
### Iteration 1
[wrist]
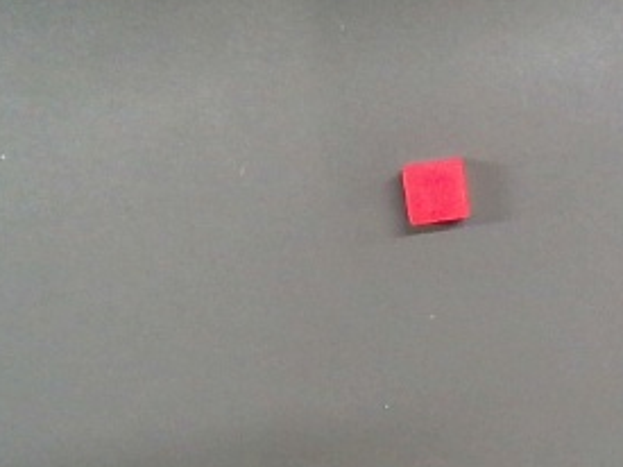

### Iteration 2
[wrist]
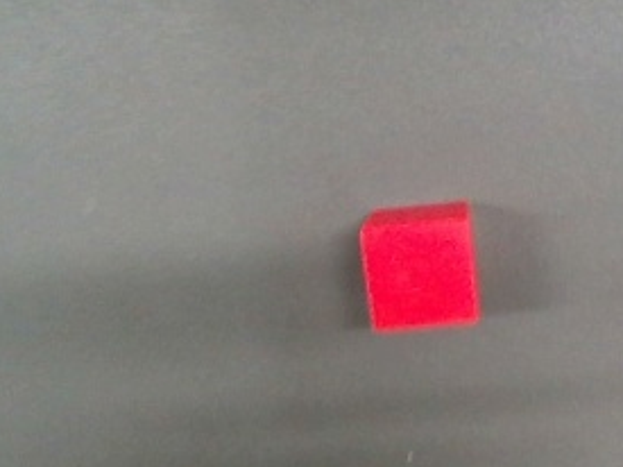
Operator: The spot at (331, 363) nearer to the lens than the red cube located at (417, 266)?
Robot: no
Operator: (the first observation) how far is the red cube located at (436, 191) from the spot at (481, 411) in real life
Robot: 14.8cm
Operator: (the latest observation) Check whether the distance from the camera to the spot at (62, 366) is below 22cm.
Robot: no
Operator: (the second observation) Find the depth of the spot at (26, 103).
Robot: 33.2cm
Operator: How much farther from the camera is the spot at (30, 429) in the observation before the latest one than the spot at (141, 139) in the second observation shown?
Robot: 28.6cm
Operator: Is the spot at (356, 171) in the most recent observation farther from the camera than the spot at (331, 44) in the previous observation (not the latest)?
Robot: no
